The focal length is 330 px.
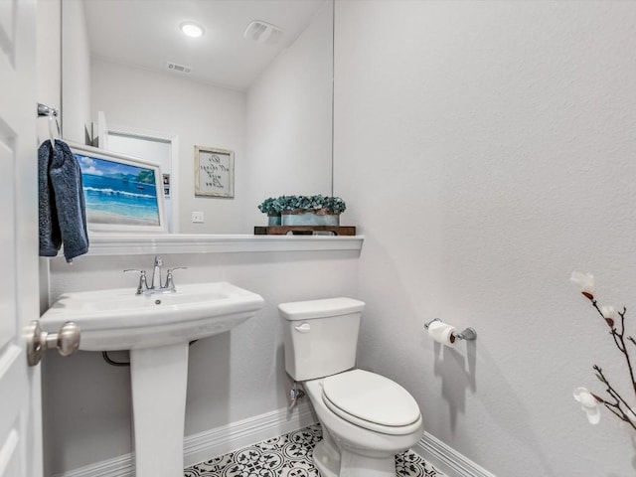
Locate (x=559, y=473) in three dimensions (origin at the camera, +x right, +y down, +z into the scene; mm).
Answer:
(786, 764, 1060)

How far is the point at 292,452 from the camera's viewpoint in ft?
5.15

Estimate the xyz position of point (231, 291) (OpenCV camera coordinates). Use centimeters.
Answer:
(-36, 22, 136)

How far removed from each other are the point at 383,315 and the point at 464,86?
3.77 feet

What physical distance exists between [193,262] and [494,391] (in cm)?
133

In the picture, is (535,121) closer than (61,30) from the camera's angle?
Yes

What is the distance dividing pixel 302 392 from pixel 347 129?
1.51 m

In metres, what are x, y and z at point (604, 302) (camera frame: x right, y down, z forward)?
(0.85, 0.19, 0.97)

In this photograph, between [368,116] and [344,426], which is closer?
[344,426]

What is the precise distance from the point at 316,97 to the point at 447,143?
109 cm

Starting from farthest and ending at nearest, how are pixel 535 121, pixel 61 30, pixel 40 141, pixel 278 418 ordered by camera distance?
pixel 278 418
pixel 61 30
pixel 535 121
pixel 40 141

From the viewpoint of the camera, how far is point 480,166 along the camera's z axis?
4.21ft

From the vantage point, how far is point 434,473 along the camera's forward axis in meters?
1.43

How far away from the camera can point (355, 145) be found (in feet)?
6.30

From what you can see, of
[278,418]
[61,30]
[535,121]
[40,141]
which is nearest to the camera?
[40,141]

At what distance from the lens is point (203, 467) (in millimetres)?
1464

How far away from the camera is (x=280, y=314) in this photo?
1.58m

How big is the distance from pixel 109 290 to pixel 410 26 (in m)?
1.79

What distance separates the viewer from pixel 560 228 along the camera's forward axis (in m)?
1.06

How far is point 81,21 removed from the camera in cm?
149

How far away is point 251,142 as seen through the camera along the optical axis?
6.36 ft

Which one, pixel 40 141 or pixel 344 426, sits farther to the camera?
pixel 344 426

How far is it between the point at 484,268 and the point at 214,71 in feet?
5.58
